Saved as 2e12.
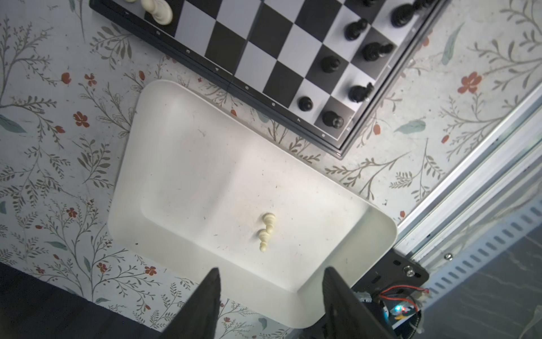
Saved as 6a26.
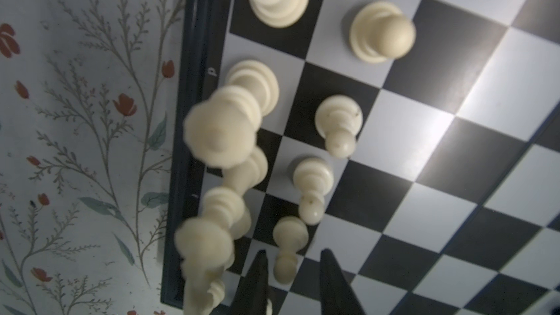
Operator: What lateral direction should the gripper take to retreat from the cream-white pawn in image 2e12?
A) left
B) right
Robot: B
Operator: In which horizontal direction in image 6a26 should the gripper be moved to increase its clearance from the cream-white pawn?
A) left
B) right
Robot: A
